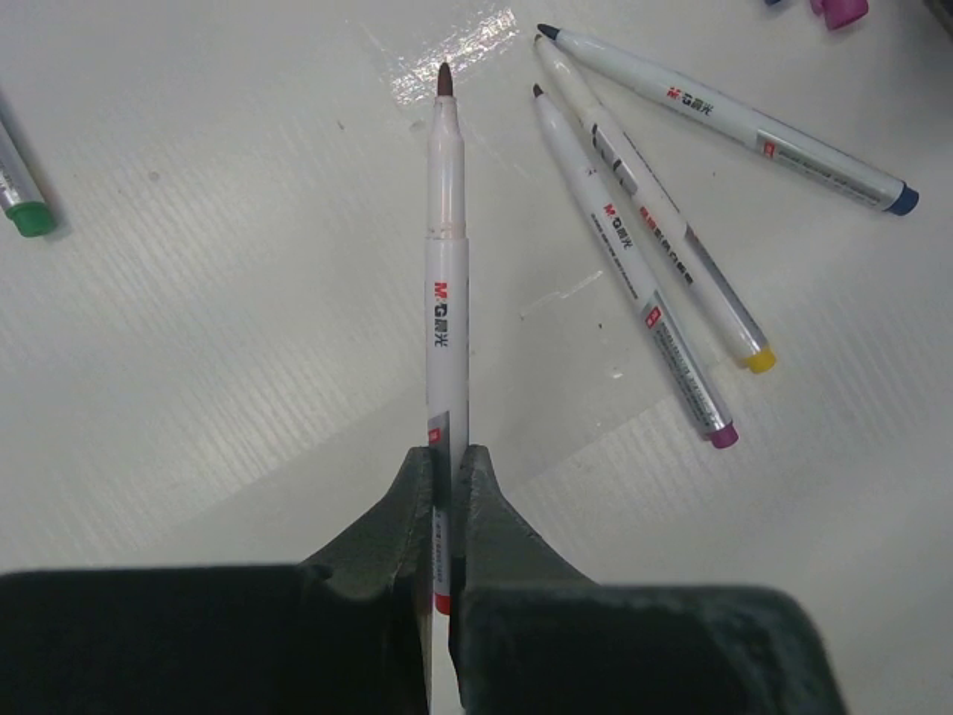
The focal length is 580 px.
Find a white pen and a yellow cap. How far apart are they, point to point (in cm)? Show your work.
White pen: at (789, 148), depth ≈ 18.3 cm
Yellow cap: at (763, 361), depth ≈ 18.9 cm
Difference in the image plane ≈ 6.8 cm
Depth difference = 18.9 - 18.3 = 0.6 cm
Straight-line distance = √(difference in the image plane² + depth difference²) = √(6.8² + 0.6²) = 6.8 cm
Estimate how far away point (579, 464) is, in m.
0.197
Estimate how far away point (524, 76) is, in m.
0.183
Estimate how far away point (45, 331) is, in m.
0.183
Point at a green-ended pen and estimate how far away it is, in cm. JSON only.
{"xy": [24, 207], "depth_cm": 17.1}
